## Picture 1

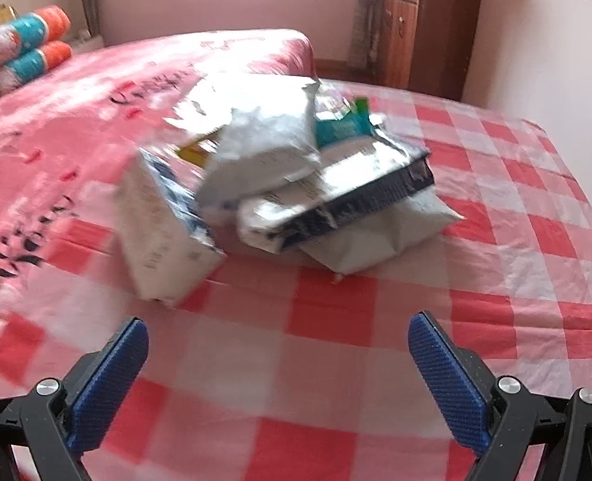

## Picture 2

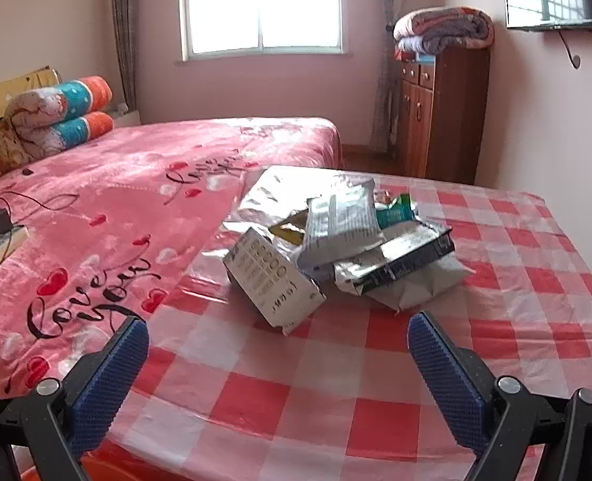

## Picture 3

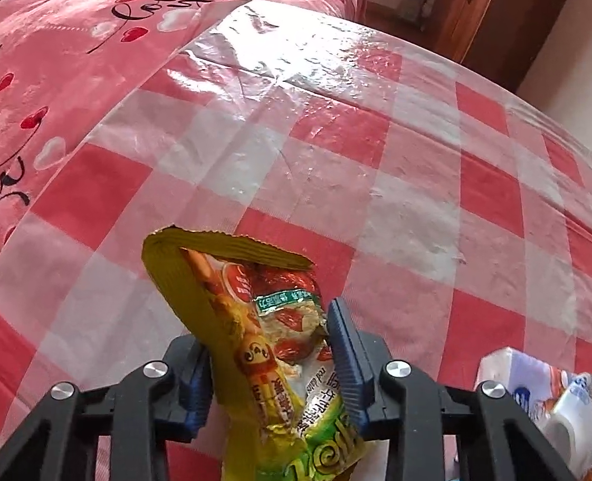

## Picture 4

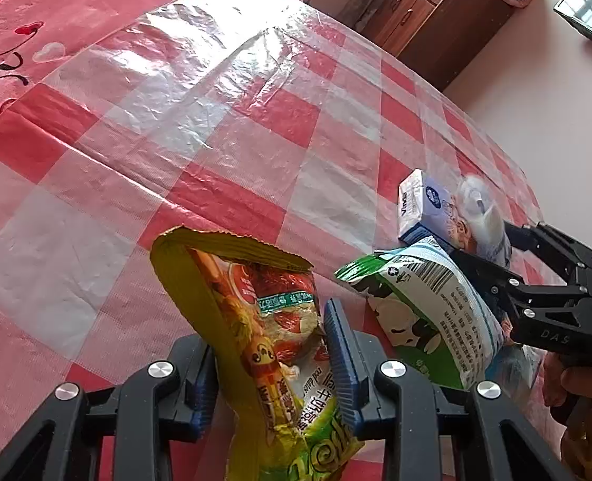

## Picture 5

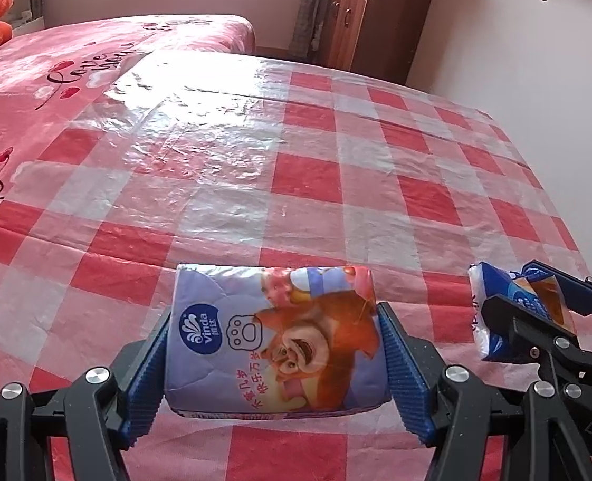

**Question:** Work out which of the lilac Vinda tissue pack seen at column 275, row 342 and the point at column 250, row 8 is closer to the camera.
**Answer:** The lilac Vinda tissue pack seen at column 275, row 342.

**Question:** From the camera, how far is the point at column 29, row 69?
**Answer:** 62.4 centimetres.

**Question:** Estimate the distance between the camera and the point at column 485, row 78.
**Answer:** 87.0 centimetres.

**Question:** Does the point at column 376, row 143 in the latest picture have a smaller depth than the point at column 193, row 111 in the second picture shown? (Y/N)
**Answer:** Y.

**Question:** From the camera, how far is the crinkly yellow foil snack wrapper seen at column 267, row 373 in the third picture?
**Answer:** 8.7 centimetres.

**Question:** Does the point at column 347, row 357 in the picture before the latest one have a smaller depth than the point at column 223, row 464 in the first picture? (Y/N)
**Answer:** Y.

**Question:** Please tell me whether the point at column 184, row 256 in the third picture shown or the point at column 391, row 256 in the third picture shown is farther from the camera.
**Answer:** The point at column 391, row 256 in the third picture shown.

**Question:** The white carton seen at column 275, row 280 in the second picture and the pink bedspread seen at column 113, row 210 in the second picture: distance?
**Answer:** 67.6 centimetres.

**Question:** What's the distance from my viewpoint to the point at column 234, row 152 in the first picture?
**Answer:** 23.5 centimetres.

